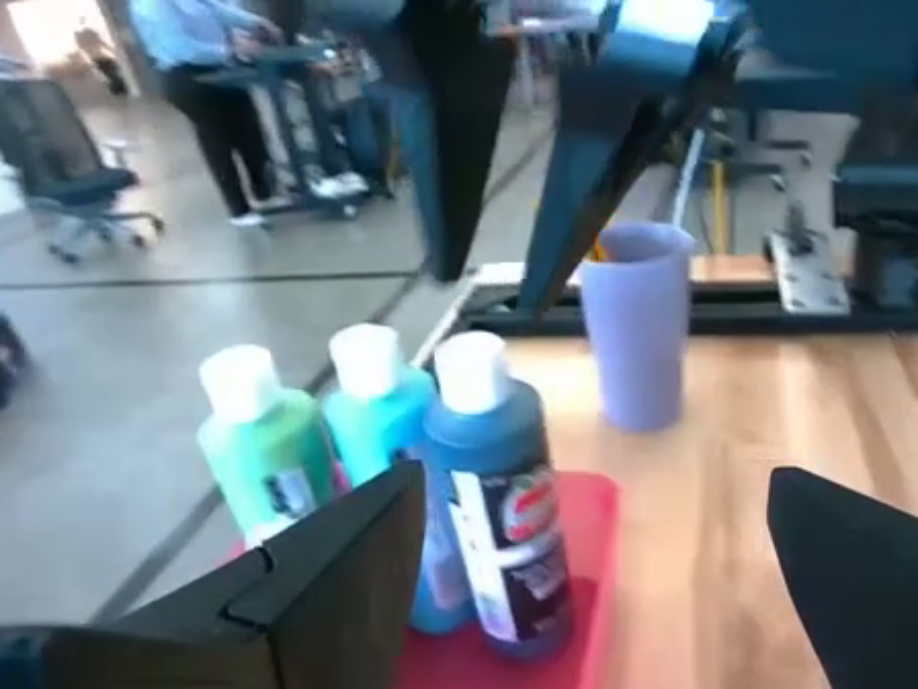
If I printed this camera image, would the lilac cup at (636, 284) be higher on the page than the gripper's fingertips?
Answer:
yes
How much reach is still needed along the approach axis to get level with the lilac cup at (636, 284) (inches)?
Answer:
12 in
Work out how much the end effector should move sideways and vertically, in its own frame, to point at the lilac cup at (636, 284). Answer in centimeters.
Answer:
5 cm to the right, 3 cm down
